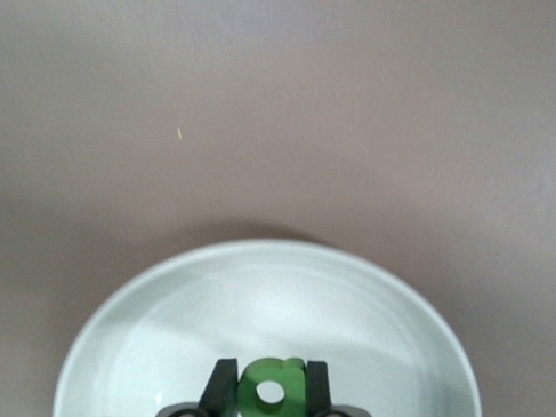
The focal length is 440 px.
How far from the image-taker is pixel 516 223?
0.664 feet

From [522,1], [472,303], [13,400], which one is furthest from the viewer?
[13,400]

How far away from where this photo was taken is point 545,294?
0.682ft

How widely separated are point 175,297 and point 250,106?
0.307 ft

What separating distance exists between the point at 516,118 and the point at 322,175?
0.298ft

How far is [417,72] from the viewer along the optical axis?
0.632ft

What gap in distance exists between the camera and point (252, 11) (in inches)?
7.56

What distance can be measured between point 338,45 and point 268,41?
30mm

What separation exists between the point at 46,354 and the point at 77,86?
0.134 metres

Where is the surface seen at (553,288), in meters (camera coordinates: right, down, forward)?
(0.135, 0.039, 0.207)

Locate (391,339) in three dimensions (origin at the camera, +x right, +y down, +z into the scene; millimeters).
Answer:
(54, 63, 206)

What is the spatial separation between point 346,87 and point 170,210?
9.8 centimetres

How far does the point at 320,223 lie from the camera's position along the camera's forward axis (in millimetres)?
207

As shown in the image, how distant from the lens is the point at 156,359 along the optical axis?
21.7 centimetres

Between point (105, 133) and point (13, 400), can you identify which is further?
point (13, 400)

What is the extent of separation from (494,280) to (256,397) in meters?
0.131

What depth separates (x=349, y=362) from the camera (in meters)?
0.213

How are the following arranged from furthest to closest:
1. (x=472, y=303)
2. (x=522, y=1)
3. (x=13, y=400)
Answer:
(x=13, y=400)
(x=472, y=303)
(x=522, y=1)

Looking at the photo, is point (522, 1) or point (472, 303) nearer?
point (522, 1)

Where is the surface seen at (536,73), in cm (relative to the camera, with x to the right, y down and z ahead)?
(11.4, -6.0, 19.0)

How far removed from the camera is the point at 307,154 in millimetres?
202

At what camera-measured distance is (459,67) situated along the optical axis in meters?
0.191
